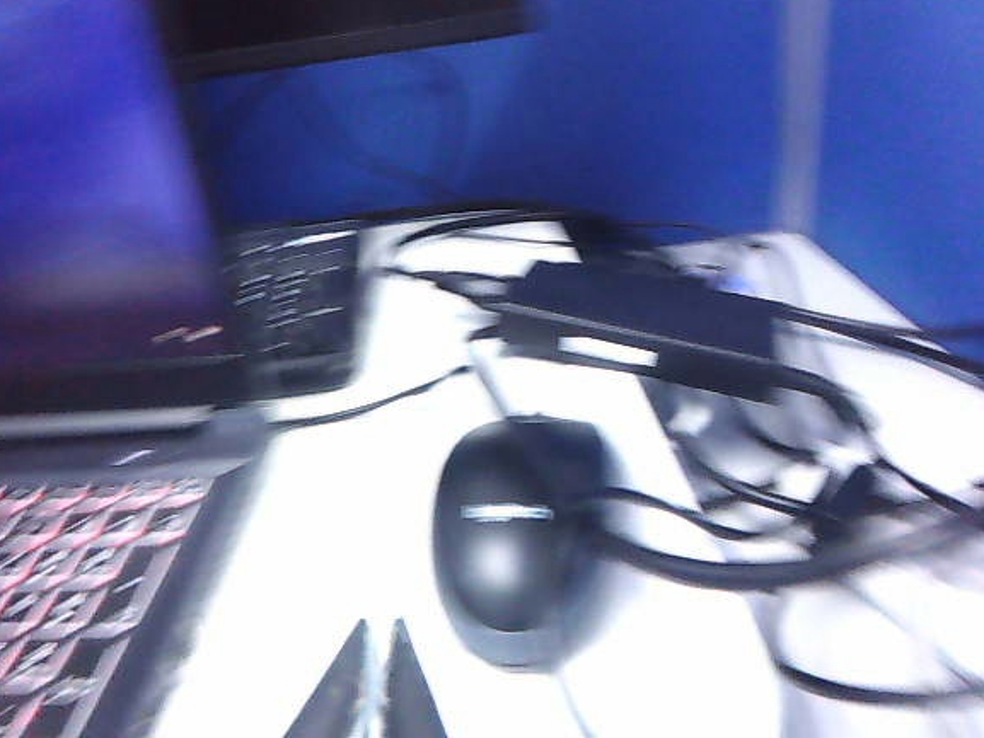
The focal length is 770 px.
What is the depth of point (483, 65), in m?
0.556
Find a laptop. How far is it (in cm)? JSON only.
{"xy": [79, 440], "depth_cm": 31.7}
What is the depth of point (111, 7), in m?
0.251
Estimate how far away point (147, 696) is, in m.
0.206
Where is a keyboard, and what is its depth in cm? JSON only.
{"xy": [26, 585], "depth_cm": 24.6}
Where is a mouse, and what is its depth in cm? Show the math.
Location: (515, 566)
Endpoints: (433, 530), (592, 550)
Apparent size = √((592 − 433)² + (550 − 530)²) = 160 px
Real size ≈ 4.8 cm
Distance from the camera = focal length × real size ÷ apparent size = 770 × 4.8 ÷ 160 = 23.1 cm
